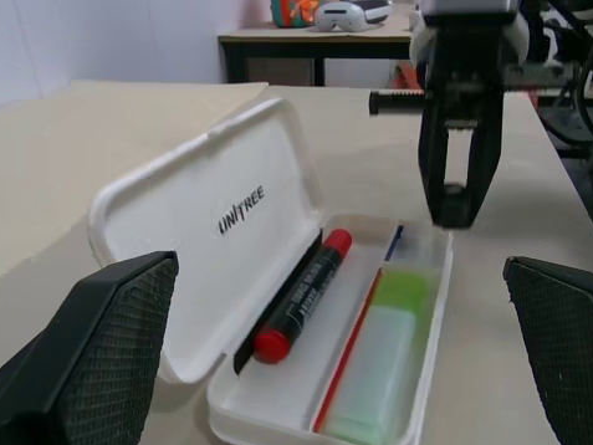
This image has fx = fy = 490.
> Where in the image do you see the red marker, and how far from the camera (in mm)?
(297, 296), 264 mm
